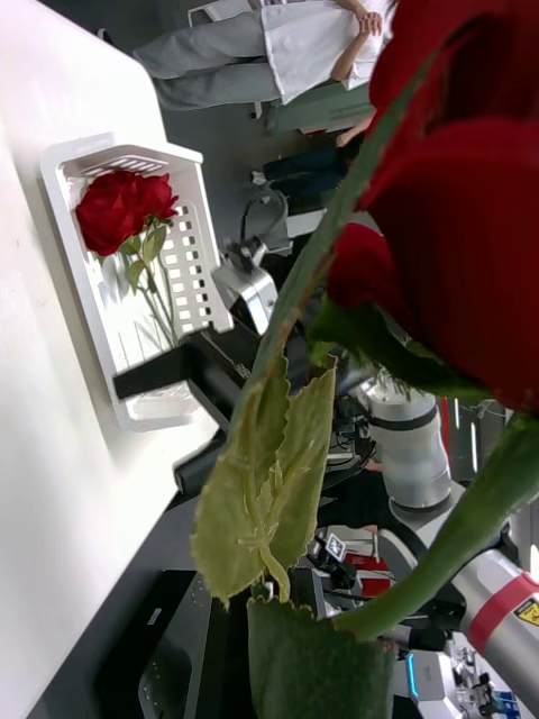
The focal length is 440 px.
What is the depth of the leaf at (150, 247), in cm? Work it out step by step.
Physical size ≈ 4.8 cm
Edge pixels: (142, 256), (165, 233)
Size in pixels = sqrt((165 - 142)^2 + (256 - 233)^2) = 33 px
Distance from the camera = focal length * physical size / size in pixels = 440 * 4.8 / 33 = 64.0 cm
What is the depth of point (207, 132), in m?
3.189
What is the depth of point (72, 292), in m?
0.558
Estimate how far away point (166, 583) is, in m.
1.966
